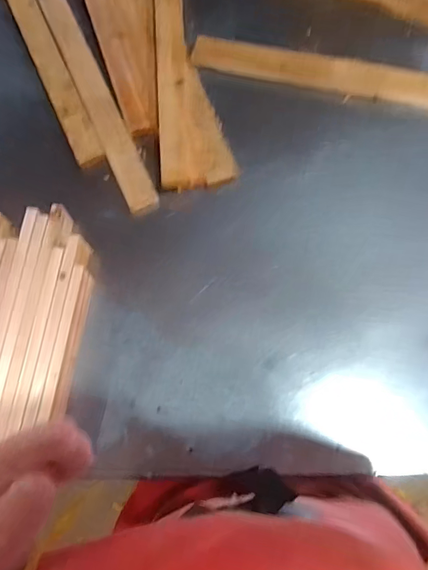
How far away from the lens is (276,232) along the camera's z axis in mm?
702

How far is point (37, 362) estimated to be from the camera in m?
0.573

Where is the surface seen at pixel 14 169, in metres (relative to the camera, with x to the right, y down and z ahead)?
(-0.344, -0.194, 0.747)

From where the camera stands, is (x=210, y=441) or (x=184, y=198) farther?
(x=184, y=198)

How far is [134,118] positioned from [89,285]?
0.318 m

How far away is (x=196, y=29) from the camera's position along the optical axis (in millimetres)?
835

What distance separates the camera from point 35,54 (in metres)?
0.820

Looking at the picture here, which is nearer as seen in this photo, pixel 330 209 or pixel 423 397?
pixel 423 397

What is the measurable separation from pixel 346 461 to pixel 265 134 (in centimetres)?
56.9

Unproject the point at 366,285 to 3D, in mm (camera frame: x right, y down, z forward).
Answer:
(239, 3, 654)

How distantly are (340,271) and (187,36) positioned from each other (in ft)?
1.717

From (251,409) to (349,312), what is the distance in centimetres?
21.3

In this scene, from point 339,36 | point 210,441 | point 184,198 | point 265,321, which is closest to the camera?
point 210,441

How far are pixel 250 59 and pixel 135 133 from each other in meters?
0.257

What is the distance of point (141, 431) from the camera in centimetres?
57.0

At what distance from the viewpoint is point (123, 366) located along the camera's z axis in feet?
1.997

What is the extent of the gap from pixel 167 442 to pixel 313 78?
2.223 feet

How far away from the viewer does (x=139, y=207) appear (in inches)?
27.58

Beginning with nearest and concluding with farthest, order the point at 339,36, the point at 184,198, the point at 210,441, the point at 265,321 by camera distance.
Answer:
the point at 210,441
the point at 265,321
the point at 184,198
the point at 339,36

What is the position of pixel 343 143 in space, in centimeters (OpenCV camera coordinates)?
(22.9, -24.5, 77.2)

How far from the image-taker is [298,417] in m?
0.576

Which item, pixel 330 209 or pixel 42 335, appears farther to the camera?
pixel 330 209

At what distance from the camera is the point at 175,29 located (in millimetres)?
796
